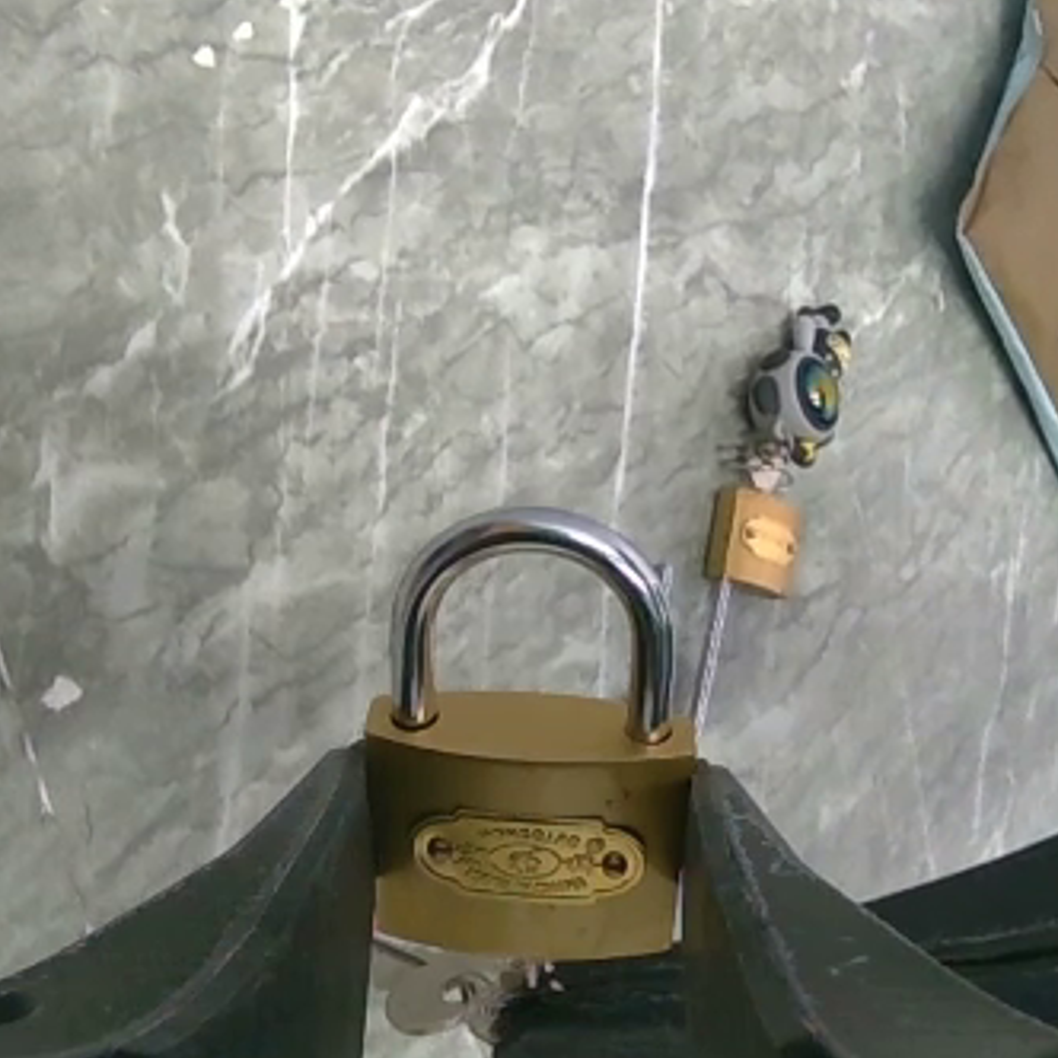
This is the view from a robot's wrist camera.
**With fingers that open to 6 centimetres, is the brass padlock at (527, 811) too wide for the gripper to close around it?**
No.

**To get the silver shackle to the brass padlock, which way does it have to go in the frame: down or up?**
down

